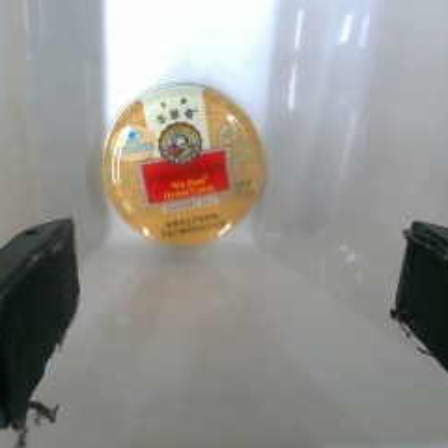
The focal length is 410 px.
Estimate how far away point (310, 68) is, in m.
0.193
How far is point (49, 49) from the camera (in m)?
0.180
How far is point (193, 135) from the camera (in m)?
0.195
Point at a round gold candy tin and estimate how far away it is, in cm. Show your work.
Position in the image: (182, 161)
Opposite edges: (103, 164), (264, 164)
Span in pixels = 264 - 103 = 161 px
Actual span ≈ 7.9 cm
Depth = focal length * actual span / span in pixels = 410 * 7.9 / 161 = 20.1 cm
